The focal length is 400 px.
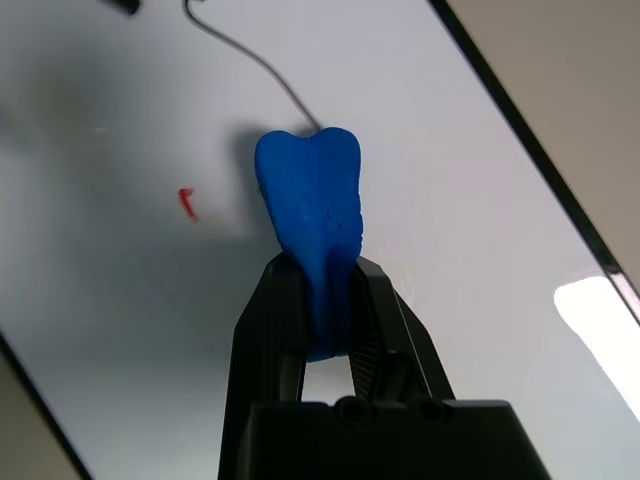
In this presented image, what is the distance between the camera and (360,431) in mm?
61

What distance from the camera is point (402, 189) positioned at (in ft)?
0.55

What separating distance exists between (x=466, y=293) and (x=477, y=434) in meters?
0.12

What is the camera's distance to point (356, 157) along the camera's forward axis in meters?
0.13

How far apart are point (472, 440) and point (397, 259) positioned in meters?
0.11

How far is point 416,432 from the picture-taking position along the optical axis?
0.06 metres

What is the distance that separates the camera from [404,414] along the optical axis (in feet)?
0.21

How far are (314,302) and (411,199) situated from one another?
76 mm

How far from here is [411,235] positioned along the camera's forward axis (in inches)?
6.64

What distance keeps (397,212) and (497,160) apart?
49 millimetres

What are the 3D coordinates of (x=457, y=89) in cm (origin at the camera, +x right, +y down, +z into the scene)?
(6.0, -6.3, 16.5)

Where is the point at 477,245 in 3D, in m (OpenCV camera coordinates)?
(0.071, 0.003, 0.171)

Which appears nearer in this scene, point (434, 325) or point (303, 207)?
point (303, 207)

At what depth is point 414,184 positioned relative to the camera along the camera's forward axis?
16.7cm

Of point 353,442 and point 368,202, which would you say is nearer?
point 353,442

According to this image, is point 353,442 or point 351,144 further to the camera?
point 351,144

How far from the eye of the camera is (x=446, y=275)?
0.17 meters

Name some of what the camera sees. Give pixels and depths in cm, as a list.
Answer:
- eraser (309, 225): 11.8 cm
